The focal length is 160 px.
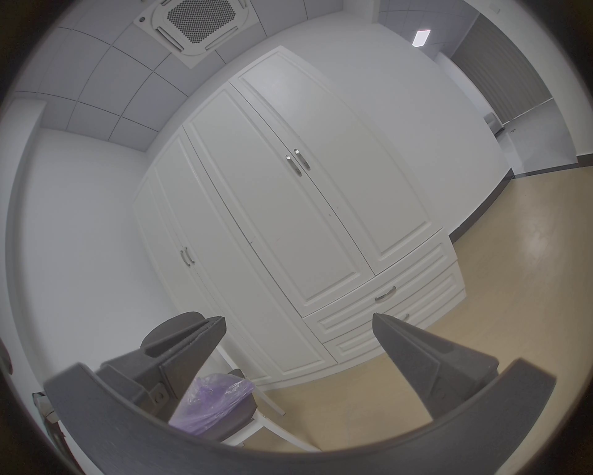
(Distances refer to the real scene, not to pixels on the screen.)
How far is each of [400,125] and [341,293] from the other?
0.82 meters

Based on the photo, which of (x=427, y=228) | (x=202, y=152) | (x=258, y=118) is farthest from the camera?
(x=202, y=152)

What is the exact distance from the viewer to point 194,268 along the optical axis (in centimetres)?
82.4

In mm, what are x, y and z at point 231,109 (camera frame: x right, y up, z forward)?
(-351, 692, 683)

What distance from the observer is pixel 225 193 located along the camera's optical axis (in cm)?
73.7

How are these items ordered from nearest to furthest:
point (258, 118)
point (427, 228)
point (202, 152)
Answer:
point (427, 228), point (258, 118), point (202, 152)

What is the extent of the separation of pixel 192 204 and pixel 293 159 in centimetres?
59.6

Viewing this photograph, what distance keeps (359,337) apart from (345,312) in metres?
0.18

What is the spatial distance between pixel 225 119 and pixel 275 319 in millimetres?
1093

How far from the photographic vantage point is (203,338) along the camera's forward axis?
0.06 meters

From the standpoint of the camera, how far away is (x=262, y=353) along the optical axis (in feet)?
2.65

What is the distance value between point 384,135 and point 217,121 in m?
0.85

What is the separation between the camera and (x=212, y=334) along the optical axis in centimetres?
7.1

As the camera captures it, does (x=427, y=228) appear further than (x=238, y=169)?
No

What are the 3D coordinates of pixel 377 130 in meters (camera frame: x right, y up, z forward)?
(0.356, 0.475, 0.580)

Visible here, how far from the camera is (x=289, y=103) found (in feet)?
2.07

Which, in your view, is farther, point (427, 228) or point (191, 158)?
point (191, 158)

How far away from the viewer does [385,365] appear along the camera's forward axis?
60.9 cm

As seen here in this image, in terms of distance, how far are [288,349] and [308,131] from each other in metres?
1.10

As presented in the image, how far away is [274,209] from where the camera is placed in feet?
2.31

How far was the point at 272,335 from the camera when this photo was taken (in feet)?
2.56

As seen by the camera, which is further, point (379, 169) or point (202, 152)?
point (202, 152)

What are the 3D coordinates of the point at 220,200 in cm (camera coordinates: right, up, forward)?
(-38.3, 18.6, 74.6)
